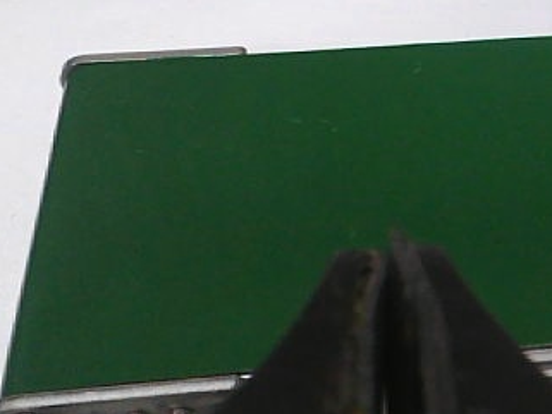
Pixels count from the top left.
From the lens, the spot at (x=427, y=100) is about 0.351 m away.
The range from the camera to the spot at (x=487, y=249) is 0.306 m.
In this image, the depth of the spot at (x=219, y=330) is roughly 0.297 m.
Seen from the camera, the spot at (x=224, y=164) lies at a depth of 0.341 m.
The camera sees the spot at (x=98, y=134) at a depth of 0.355 m.
